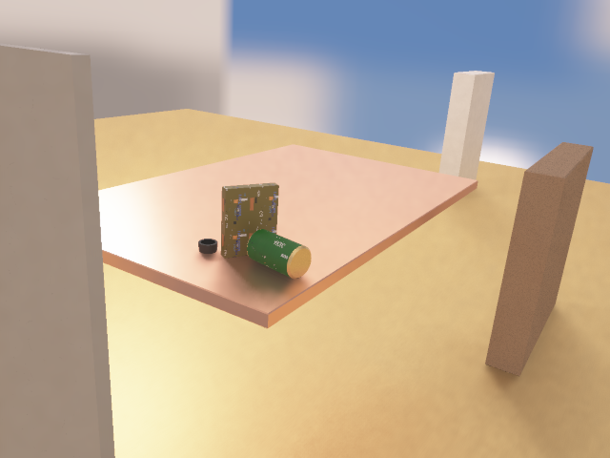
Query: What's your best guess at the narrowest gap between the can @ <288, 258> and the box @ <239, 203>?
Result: 14 millimeters
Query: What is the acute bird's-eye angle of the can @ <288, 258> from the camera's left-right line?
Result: 44 deg
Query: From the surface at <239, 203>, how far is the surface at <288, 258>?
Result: 162 millimeters
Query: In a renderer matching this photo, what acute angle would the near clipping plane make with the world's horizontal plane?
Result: 70 deg
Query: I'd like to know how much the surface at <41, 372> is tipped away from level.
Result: 90 deg
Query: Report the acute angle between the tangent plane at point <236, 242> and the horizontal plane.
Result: 90 deg
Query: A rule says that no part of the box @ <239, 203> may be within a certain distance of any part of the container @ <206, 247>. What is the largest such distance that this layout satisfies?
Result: 15 millimeters
